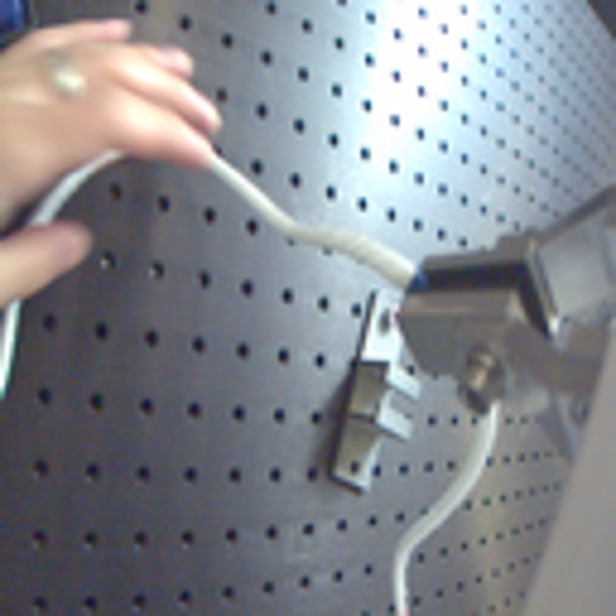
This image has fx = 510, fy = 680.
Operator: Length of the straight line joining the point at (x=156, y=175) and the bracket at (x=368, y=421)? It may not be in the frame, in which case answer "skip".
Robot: ~151 millimeters
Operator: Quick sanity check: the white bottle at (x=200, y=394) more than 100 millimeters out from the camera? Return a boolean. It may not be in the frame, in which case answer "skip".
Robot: skip
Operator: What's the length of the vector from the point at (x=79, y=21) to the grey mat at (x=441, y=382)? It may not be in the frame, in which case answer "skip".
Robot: skip
